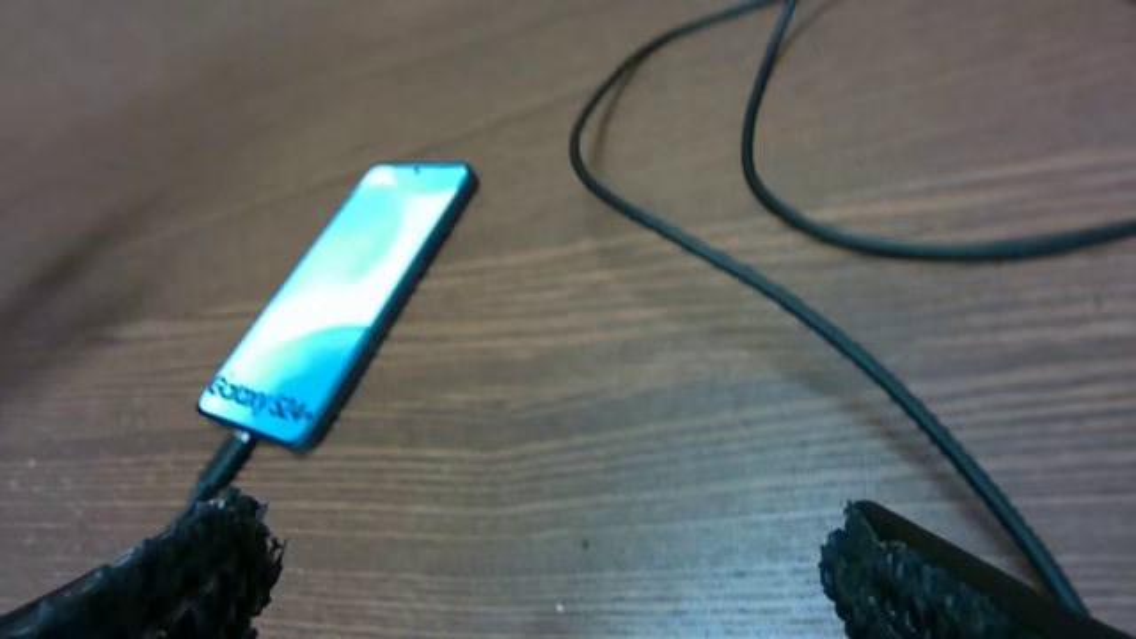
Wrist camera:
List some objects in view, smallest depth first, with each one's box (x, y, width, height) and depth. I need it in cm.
- black cable: [188, 430, 69, 78]; 23.2 cm
- smartphone: [199, 163, 278, 286]; 24.5 cm

